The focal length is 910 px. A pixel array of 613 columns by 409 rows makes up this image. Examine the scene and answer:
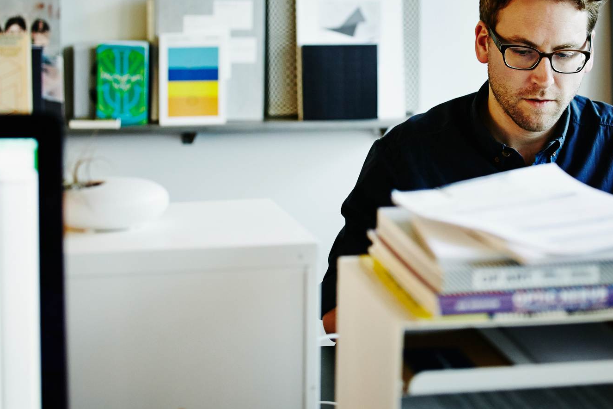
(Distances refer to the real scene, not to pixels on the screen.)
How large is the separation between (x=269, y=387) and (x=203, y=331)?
9 cm

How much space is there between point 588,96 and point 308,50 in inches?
38.8

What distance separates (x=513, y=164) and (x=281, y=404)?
862 millimetres

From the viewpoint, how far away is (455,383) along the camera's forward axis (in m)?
0.81

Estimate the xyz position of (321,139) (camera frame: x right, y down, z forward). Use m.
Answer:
(0.05, -0.21, 2.95)

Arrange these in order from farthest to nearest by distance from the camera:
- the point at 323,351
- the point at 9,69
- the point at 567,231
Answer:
the point at 9,69, the point at 323,351, the point at 567,231

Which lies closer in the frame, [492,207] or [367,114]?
[492,207]

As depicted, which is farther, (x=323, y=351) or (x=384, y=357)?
(x=323, y=351)

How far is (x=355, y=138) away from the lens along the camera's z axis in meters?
2.95

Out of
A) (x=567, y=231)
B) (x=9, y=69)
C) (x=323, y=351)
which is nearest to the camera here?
(x=567, y=231)

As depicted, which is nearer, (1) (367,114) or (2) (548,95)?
(2) (548,95)

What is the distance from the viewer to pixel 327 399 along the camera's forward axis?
1234mm

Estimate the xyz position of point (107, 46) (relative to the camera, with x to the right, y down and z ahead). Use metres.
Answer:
(-0.60, -0.48, 2.76)

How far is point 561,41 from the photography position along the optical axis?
163 cm

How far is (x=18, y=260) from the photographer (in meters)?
0.80

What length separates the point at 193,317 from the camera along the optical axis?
0.94 metres

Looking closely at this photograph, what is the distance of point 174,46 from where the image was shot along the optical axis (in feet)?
9.17

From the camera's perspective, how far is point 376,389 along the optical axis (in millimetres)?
858

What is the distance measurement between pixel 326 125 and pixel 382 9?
42 centimetres

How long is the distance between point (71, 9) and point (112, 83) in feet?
0.88

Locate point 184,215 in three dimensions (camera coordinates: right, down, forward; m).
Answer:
(-0.14, 0.01, 1.06)

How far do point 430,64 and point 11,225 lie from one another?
2.30 meters

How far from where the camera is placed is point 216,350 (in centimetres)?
95
